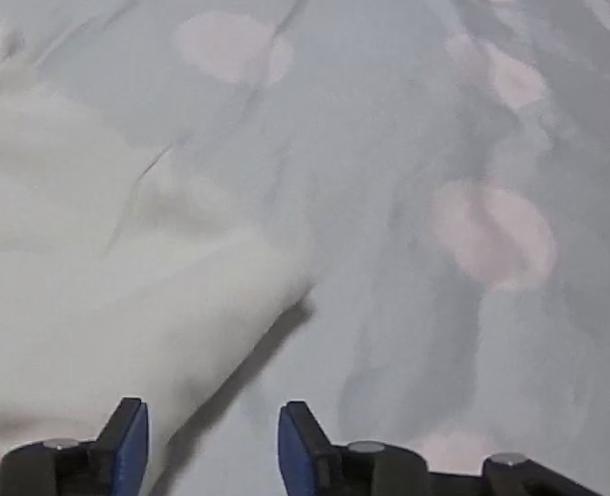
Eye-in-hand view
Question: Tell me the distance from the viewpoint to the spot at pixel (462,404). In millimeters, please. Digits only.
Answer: 254

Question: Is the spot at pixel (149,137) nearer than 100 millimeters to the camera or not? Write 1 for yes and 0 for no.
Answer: 0

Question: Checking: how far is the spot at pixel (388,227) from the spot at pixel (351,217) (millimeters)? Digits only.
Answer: 18

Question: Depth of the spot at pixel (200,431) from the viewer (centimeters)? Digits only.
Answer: 22.2

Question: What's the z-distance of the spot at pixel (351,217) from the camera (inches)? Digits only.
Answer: 12.0

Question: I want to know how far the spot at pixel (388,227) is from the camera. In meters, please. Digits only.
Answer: 0.304

